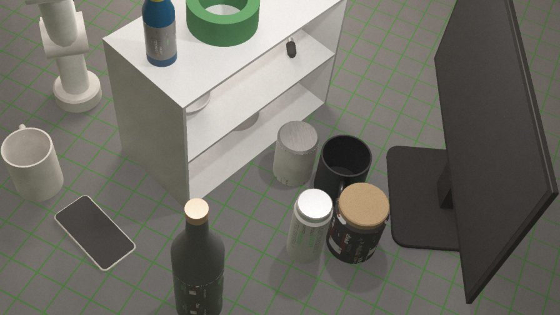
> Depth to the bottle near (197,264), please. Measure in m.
0.91
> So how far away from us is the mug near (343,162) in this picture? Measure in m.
1.26
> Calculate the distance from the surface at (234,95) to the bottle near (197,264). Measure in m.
0.36
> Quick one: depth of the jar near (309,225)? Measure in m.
1.04
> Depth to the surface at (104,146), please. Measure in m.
1.26
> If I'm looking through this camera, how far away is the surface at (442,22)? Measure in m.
1.54
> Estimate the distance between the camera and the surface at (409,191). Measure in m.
1.25
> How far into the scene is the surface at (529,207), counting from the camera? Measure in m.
0.82
